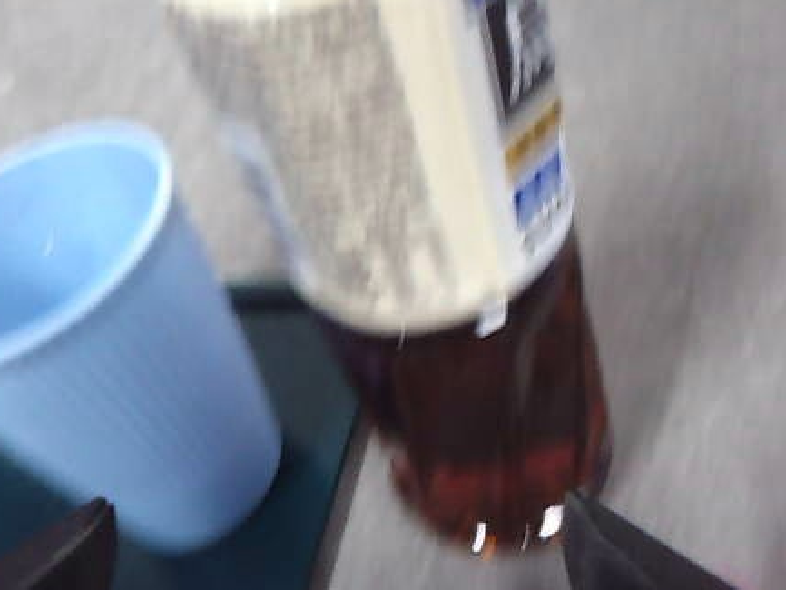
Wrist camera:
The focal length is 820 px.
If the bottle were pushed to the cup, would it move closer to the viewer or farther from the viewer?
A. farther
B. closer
A
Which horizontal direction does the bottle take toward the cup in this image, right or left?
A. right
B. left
B
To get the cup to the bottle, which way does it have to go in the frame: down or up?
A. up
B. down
A
